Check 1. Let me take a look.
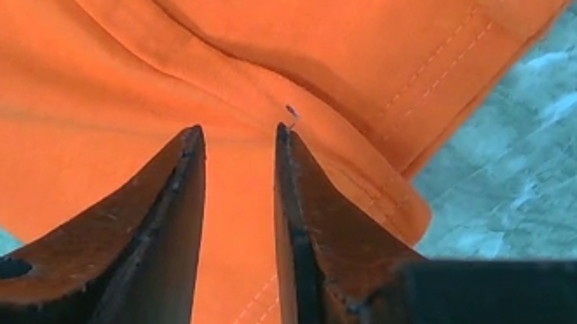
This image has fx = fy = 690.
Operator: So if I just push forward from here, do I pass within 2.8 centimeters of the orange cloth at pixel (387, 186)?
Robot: no
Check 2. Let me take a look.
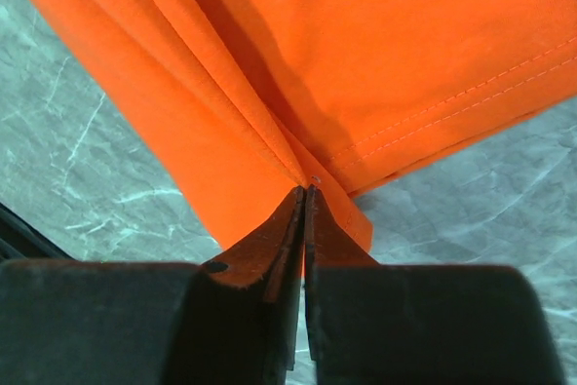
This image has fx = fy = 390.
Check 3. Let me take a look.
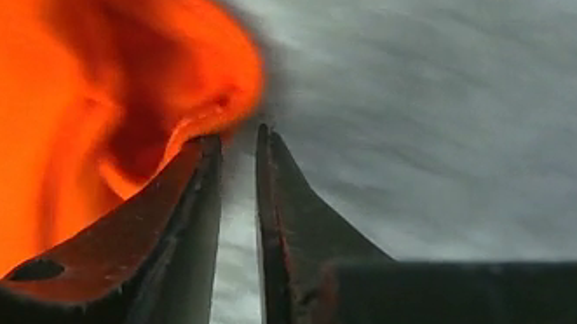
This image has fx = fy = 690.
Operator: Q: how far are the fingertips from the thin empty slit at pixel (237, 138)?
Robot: Approximately 0.7 centimeters.
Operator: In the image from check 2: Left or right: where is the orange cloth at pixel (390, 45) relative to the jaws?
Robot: Easy: right.
